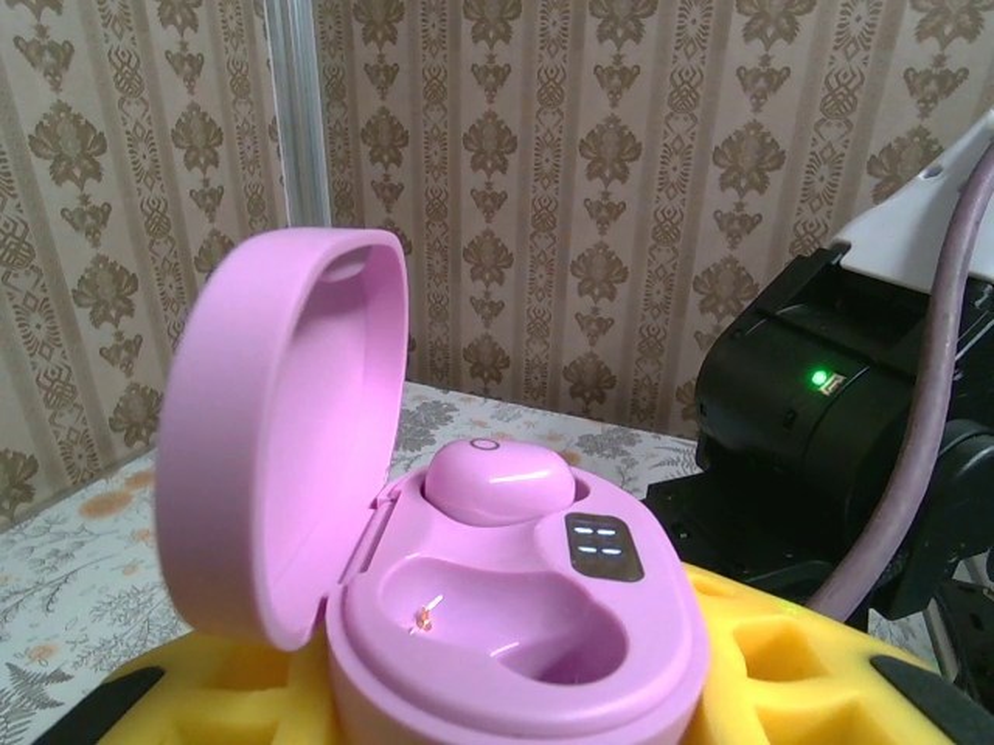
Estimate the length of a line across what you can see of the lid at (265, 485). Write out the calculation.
Physical size ≈ 4.3 cm
Edge pixels: (234, 637), (319, 228)
Size in pixels = sqrt((319 - 234)^2 + (637 - 228)^2) = 418 px
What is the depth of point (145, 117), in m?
0.596
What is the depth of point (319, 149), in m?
0.778
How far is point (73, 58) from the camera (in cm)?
52.8
